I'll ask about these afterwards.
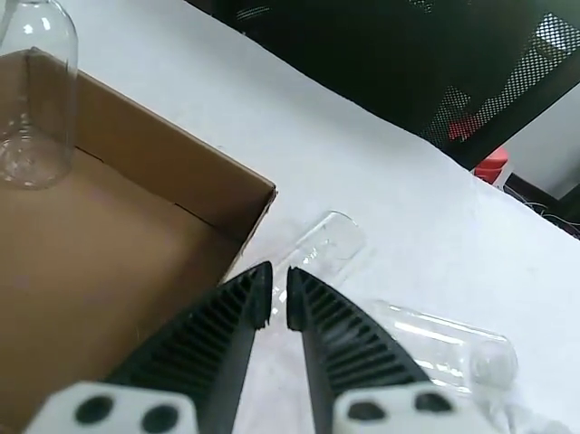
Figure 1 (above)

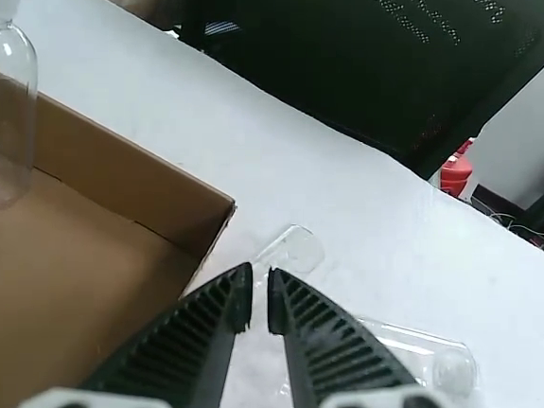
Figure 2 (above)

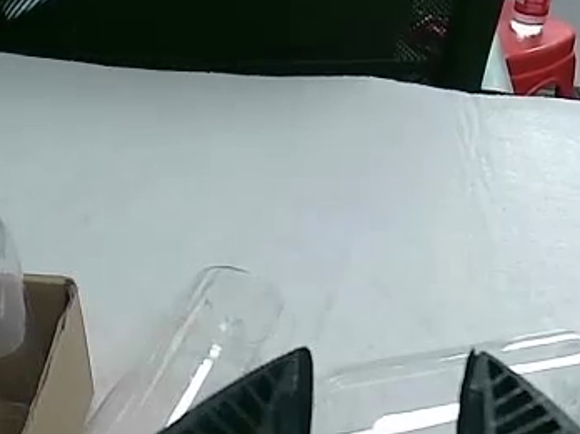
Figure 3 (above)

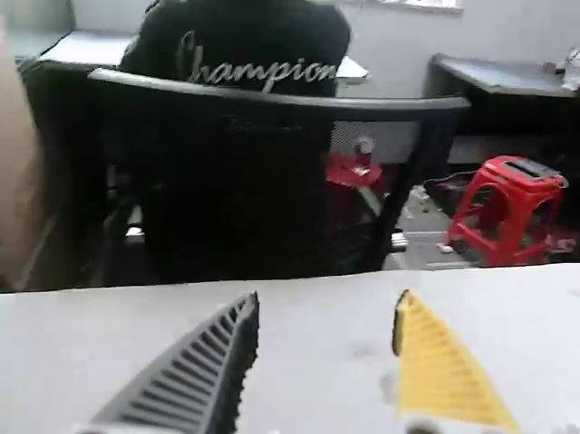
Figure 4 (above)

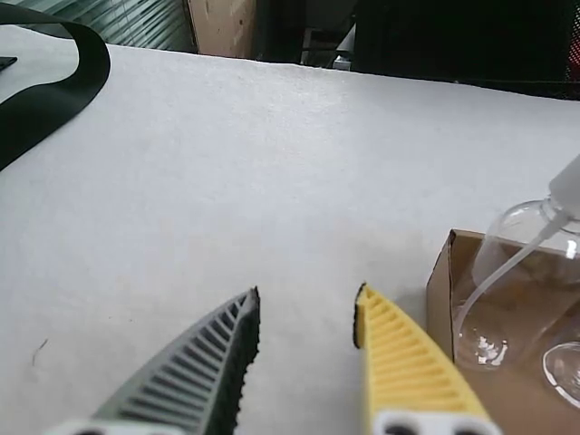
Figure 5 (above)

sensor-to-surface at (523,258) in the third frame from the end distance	34.5 cm
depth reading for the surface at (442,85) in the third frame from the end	57.7 cm
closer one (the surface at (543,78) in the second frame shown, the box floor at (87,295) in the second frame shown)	the box floor at (87,295) in the second frame shown
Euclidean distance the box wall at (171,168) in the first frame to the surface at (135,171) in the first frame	2.6 cm
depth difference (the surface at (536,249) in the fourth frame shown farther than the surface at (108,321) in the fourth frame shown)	114.4 cm
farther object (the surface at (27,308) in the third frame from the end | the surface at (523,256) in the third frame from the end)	the surface at (523,256) in the third frame from the end
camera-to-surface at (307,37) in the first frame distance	51.7 cm
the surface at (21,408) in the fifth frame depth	21.5 cm
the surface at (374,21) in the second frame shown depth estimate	48.8 cm
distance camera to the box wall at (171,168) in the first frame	22.8 cm
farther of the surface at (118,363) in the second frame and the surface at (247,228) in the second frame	the surface at (247,228) in the second frame
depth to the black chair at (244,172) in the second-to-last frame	56.7 cm
